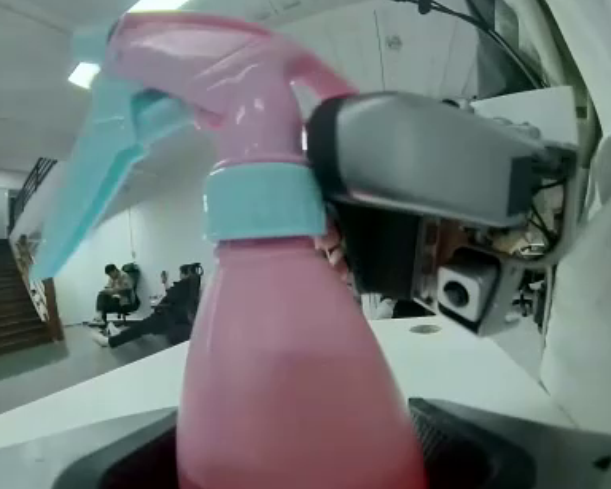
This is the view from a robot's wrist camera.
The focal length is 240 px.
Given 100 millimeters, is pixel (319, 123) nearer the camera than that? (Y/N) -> Y
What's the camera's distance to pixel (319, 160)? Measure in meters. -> 0.067 meters
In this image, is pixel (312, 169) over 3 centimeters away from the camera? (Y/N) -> Y
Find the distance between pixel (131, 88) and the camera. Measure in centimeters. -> 8.2 centimeters
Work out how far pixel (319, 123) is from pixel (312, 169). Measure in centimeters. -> 1.3 centimeters
